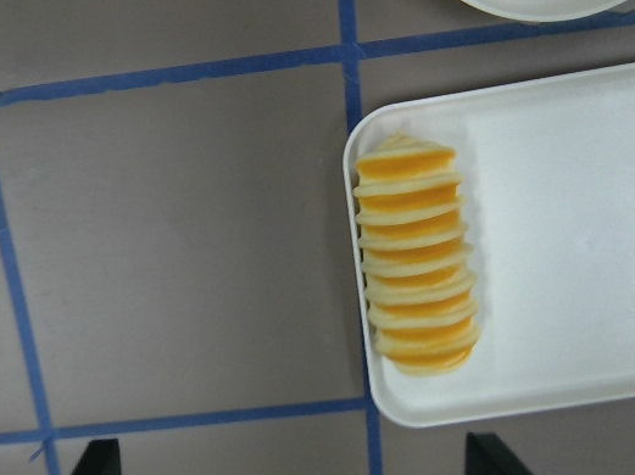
Is the plate at x=544, y=146 less than 22 centimeters from the gripper's fingertips? Answer yes or no.
No
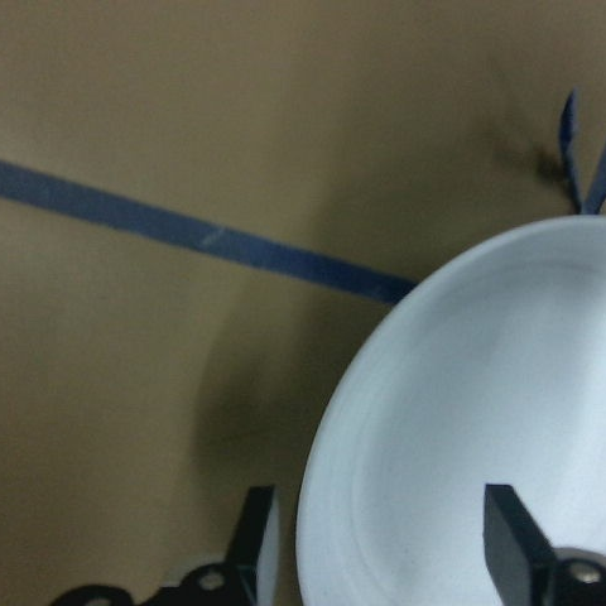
Is the plate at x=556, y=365 less than 24 centimeters from the gripper's fingertips? Answer yes or no.
Yes
